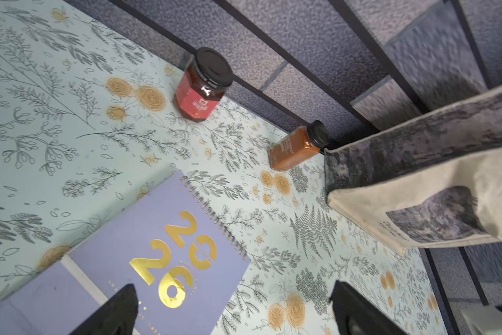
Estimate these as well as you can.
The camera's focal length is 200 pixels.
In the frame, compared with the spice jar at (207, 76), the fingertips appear lower.
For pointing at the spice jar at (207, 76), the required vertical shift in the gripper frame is up.
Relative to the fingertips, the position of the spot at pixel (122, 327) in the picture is lower.
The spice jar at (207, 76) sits 8.9 inches from the gripper's fingertips.
